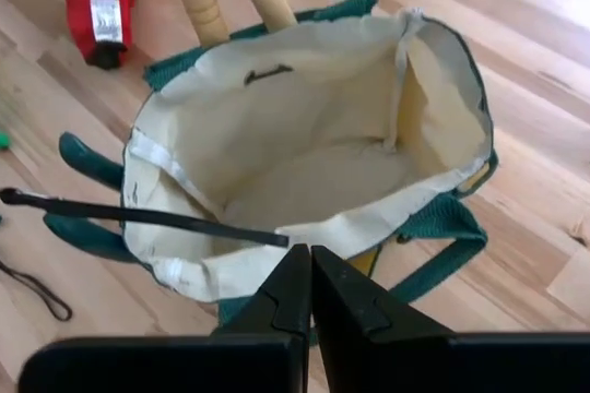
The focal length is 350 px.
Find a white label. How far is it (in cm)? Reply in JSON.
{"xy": [107, 21], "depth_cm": 33.9}
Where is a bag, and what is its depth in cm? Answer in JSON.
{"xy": [311, 140], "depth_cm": 30.1}
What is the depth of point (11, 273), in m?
0.341
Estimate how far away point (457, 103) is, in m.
0.185
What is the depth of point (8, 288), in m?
0.339
